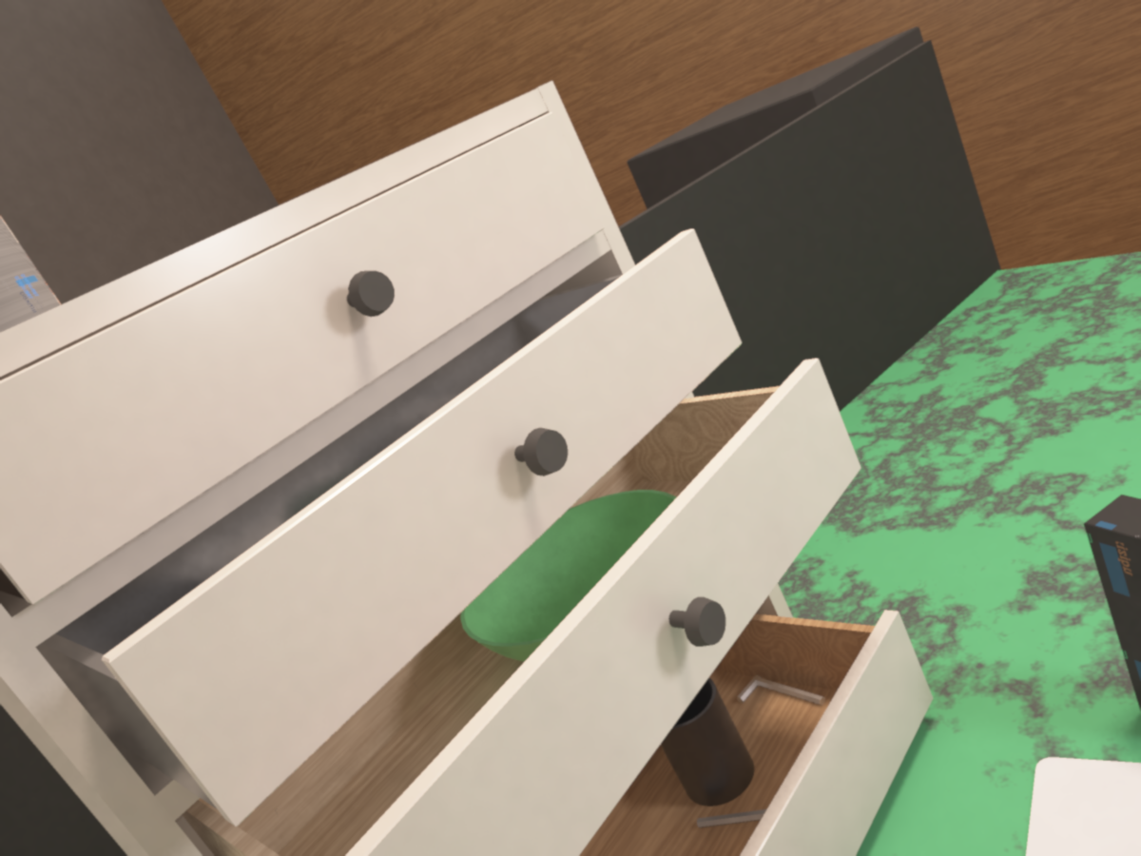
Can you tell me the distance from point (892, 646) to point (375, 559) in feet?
1.497

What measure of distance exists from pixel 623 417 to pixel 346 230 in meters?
0.209

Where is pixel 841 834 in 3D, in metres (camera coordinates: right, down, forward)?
(0.196, 0.295, 0.627)

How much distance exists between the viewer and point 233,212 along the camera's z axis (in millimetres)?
3369

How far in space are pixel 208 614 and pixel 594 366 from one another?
273mm

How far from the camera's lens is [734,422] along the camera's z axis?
2.278 feet

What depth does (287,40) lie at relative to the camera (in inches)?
128.88

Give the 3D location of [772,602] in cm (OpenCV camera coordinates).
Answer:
(19.1, 16.5, 81.4)

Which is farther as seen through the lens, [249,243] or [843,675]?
[843,675]

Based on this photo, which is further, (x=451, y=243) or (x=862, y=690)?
(x=862, y=690)

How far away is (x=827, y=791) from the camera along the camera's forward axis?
620 millimetres

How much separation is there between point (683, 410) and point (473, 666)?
0.266 metres

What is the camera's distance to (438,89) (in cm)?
318.9

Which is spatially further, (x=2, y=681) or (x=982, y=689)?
(x=982, y=689)

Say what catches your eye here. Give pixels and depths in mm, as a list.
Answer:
- mug (708, 750): 717 mm

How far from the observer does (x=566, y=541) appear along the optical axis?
685 mm

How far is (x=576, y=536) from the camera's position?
68.4 cm

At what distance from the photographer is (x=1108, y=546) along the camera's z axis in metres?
0.597
